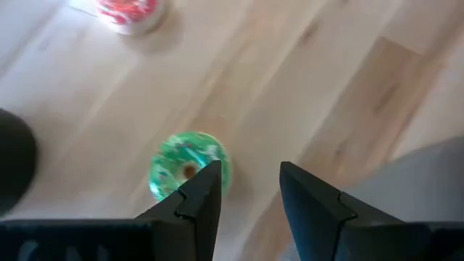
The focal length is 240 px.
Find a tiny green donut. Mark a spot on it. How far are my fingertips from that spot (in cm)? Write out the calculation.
Where the fingertips would meet: at (255, 173), depth ≈ 11.0 cm
Tiny green donut: at (190, 163), depth ≈ 14.3 cm
Ahead = object depth - fingertip depth = 14.3 - 11.0 = 3.3 cm
Right of the fingertips ≈ -3.6 cm
Down from the fingertips ≈ 0.0 cm
Straight-line distance = sqrt(ahead^2 + right^2 + down^2) = sqrt(3.3^2 + (-3.6)^2 + 0.0^2) = 4.9 cm
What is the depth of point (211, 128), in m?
0.162
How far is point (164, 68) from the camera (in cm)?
17.7
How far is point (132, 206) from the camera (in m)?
0.155
